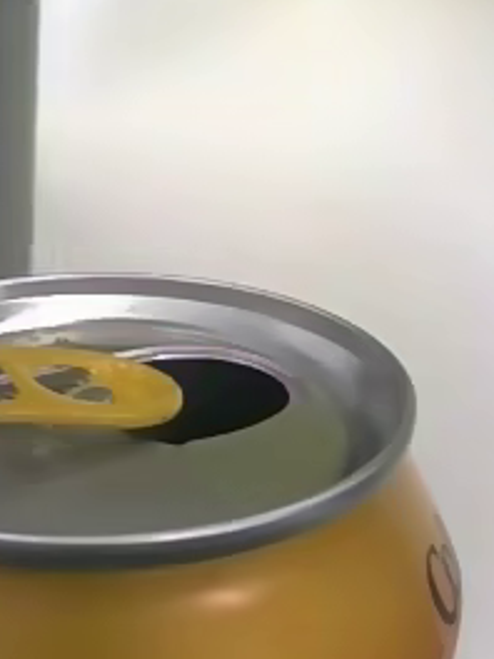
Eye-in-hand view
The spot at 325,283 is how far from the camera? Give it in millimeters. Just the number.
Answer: 364
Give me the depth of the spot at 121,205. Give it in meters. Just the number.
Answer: 0.369
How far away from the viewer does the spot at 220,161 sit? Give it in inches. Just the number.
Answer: 15.1
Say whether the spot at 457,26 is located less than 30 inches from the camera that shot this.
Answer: yes
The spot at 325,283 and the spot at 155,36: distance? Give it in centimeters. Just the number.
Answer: 13.2
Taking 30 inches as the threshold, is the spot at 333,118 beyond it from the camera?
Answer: no
